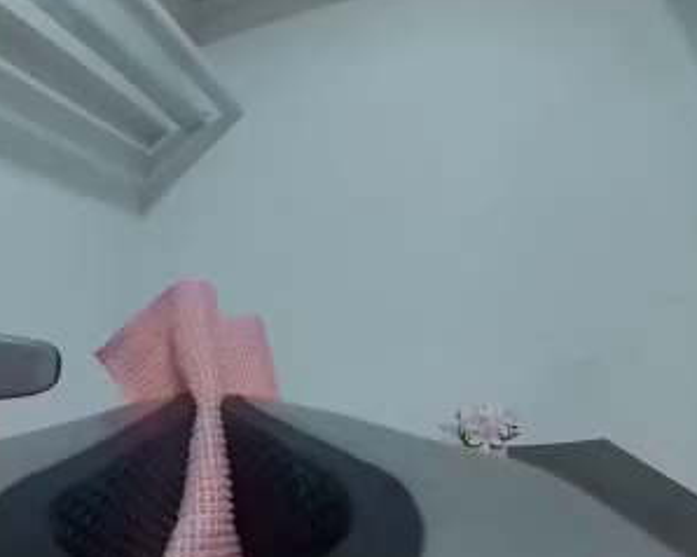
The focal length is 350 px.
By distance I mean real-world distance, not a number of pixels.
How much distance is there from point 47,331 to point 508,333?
1555 millimetres

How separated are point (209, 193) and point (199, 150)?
239mm

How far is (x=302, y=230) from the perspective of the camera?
136.2 cm

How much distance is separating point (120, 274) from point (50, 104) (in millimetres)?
808

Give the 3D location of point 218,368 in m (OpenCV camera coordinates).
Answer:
(-0.041, 0.031, 0.113)

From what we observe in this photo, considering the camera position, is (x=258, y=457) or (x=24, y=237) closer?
(x=258, y=457)

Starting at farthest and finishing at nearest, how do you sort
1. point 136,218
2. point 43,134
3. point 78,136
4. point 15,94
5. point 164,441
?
1. point 136,218
2. point 78,136
3. point 43,134
4. point 15,94
5. point 164,441

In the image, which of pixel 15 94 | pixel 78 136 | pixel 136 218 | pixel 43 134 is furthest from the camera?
pixel 136 218

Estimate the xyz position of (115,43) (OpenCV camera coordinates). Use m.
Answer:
(-0.757, -0.831, 0.885)

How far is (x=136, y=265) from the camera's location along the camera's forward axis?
1461mm

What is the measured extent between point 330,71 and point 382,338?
112.0 cm

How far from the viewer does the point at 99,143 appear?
3.974 feet

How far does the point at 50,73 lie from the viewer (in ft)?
2.890

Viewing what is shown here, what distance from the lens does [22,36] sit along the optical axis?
679mm

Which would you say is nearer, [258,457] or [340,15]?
[258,457]

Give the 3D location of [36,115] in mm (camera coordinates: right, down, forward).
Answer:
(-1110, -592, 869)

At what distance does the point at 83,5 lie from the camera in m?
0.688

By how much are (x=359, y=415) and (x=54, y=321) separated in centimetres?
112.2

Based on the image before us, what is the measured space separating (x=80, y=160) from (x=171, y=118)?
1.593 feet

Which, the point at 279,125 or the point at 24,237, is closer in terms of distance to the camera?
the point at 24,237

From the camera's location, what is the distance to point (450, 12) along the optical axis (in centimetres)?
140.3

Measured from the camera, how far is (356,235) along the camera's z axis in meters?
1.327

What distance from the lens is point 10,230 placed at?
0.804m
